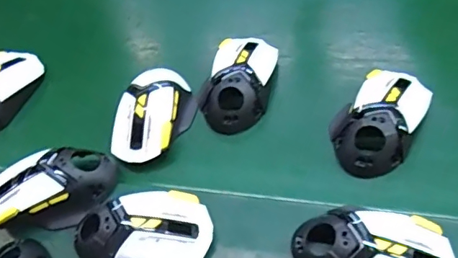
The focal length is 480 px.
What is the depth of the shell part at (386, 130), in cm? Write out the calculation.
Opposite edges: (401, 72), (352, 175)
True size: about 10.8 cm
Size in the image = sqrt((401 - 352)^2 + (175 - 72)^2) = 114 px
Distance from the camera = focal length * true size / size in the image = 480 * 10.8 / 114 = 45.5 cm
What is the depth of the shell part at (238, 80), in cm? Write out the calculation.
Opposite edges: (253, 37), (222, 134)
True size: about 10.6 cm
Size in the image = sqrt((253 - 222)^2 + (134 - 37)^2) = 102 px
Distance from the camera = focal length * true size / size in the image = 480 * 10.6 / 102 = 49.9 cm
